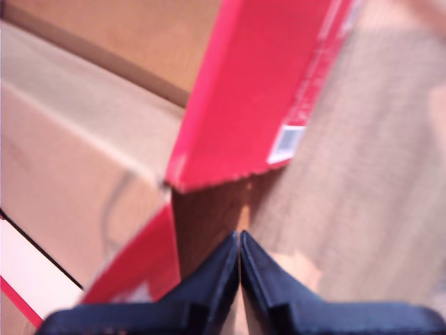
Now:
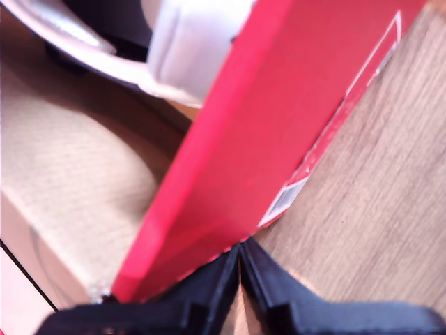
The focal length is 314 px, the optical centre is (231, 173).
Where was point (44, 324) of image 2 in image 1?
on the gripper
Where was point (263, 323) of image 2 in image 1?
on the gripper
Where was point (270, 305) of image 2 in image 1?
on the gripper
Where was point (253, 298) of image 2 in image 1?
on the gripper
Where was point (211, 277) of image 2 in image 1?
on the gripper
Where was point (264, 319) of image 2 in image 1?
on the gripper
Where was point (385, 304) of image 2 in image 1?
on the gripper
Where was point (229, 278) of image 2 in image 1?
on the gripper
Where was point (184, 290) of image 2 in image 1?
on the gripper
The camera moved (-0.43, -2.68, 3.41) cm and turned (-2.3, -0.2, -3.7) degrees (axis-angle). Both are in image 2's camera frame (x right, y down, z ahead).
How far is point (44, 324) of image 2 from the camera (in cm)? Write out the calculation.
Same point in image 1: it moves with the camera, so can't triangulate
Depth ≈ 5.5 cm
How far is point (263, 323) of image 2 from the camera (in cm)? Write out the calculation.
Same point in image 1: it moves with the camera, so can't triangulate
Depth ≈ 8.2 cm
